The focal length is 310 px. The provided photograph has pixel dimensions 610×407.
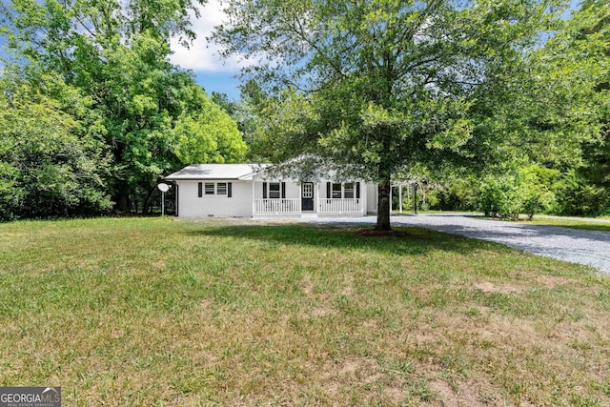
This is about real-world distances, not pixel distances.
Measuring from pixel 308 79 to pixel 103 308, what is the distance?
30.1ft

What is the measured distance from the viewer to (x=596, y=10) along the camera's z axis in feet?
27.7

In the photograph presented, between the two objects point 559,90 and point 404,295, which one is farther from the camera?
point 559,90

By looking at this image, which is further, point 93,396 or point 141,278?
point 141,278

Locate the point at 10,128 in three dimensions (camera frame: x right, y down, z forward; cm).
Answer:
(-1370, -351, 1441)

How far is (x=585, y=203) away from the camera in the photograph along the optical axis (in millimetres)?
19609

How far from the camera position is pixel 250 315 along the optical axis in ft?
12.0

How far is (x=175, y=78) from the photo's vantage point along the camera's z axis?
20781 mm

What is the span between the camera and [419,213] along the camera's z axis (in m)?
22.4

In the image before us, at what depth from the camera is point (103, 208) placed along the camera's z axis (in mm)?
18391

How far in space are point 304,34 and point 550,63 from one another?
680 cm

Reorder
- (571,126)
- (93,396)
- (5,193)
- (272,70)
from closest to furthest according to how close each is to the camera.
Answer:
1. (93,396)
2. (571,126)
3. (272,70)
4. (5,193)

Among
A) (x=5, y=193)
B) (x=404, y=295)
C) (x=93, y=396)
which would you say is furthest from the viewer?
(x=5, y=193)

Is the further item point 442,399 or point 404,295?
point 404,295

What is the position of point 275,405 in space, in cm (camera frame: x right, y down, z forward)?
(-21, 143, 219)

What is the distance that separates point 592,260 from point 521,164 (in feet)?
12.3

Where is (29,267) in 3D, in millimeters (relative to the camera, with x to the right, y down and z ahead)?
(-5240, 1213, 5875)

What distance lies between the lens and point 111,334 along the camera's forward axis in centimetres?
318

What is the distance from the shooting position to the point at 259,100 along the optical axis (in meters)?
10.7

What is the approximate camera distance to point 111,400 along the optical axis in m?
2.20

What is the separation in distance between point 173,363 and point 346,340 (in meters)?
1.60

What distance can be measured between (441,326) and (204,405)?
2572 mm

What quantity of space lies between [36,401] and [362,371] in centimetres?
246
